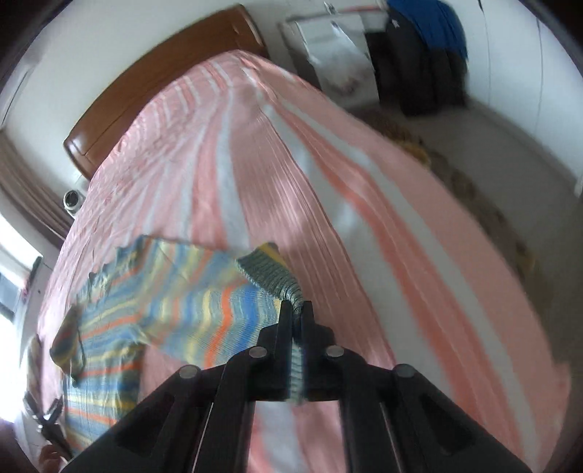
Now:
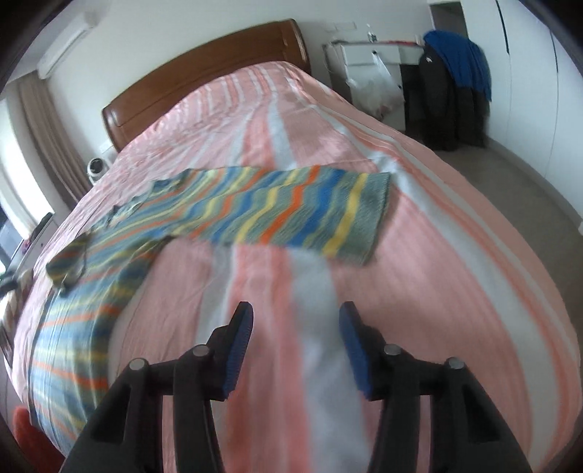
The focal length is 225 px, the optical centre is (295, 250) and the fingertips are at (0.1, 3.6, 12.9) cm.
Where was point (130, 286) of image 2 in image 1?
[131, 398]
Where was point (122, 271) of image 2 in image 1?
[118, 379]
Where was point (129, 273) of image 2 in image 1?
[125, 384]
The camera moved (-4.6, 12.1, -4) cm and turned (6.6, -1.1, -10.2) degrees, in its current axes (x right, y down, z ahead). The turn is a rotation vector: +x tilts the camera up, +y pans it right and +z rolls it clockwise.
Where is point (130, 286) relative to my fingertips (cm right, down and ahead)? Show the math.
Same point in image 1: (131, 398)
Lens distortion: too large to triangulate
Depth by eye ≈ 19.7 cm
Right of the camera ≈ -18.1 cm
Down from the camera ≈ 3.9 cm
From the fingertips = (right, down, depth) - fingertips = (-18.1, 3.9, 19.7) - (0.1, 3.6, 12.9) = (-18.2, 0.3, 6.8) cm
Would closing now pinch that exact spot? no
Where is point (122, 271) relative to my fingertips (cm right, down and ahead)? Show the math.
Same point in image 1: (118, 379)
Lens distortion: too large to triangulate
Depth by eye ≈ 20.7 cm
Right of the camera ≈ -20.5 cm
Down from the camera ≈ 2.4 cm
From the fingertips = (right, down, depth) - fingertips = (-20.5, 2.4, 20.7) - (0.1, 3.6, 12.9) = (-20.6, -1.2, 7.8) cm
Would closing now pinch that exact spot? no
